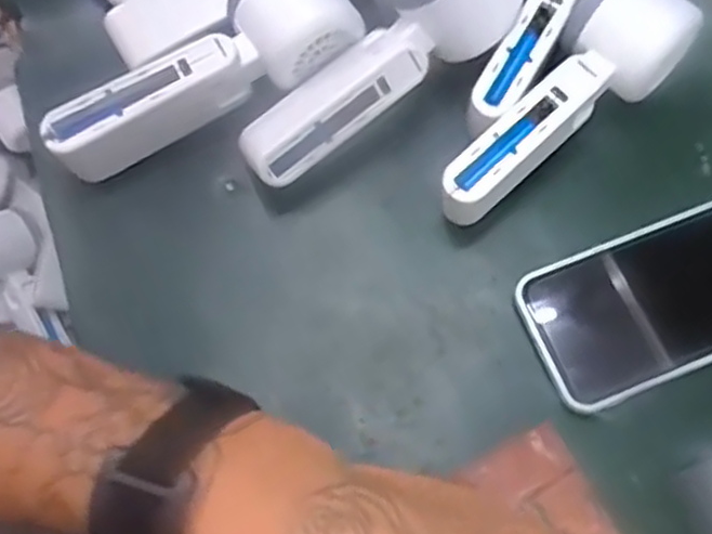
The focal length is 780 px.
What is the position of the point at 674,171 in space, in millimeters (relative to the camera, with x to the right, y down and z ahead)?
(171, -51, 407)

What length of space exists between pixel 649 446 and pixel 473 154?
16.3cm

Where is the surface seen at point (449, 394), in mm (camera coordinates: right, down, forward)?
(46, 62, 380)

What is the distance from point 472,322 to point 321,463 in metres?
0.15

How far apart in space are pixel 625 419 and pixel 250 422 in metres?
0.19

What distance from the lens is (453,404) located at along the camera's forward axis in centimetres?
37.9

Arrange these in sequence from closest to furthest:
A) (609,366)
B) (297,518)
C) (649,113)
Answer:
(297,518)
(609,366)
(649,113)

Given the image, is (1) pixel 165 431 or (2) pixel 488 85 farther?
(2) pixel 488 85

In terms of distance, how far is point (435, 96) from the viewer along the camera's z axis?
405mm

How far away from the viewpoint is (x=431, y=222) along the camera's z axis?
41.2 cm

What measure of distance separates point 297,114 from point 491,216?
11.4 cm

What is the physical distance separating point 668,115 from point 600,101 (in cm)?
4.0

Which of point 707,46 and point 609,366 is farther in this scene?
point 707,46

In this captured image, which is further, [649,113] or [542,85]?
[649,113]

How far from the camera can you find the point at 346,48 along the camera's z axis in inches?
16.07

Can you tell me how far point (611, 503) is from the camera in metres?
0.36

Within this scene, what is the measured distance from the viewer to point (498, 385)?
38.3 centimetres

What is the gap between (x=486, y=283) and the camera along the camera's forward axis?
399mm

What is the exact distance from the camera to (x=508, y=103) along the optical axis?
38.5 cm

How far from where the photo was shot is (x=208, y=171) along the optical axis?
0.42 metres

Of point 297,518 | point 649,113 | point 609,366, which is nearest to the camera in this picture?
point 297,518

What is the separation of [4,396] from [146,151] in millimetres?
170

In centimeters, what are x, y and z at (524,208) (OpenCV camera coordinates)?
(8.9, -3.1, 40.6)
